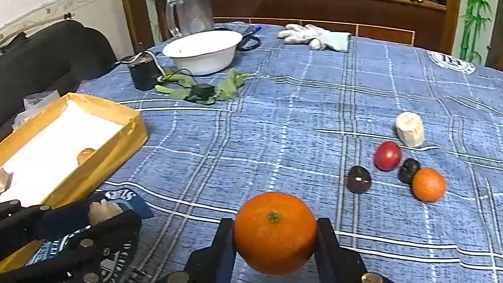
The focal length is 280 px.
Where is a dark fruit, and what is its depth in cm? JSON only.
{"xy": [358, 179], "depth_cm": 25.6}
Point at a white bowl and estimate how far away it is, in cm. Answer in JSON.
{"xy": [201, 45], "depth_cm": 52.8}
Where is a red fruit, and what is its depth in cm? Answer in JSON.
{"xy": [386, 157], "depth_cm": 27.3}
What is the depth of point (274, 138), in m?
0.326
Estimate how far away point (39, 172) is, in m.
0.300
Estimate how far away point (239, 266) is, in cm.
21.0
